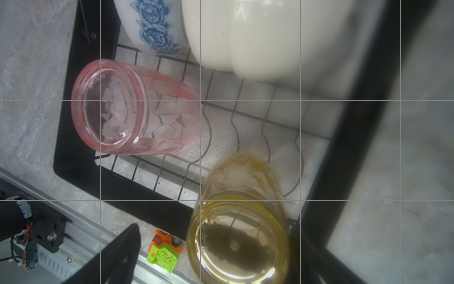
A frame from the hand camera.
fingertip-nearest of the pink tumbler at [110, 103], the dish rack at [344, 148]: The pink tumbler.
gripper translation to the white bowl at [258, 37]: 3cm to the right / 10cm up / 5cm forward.
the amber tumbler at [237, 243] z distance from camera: 8cm.
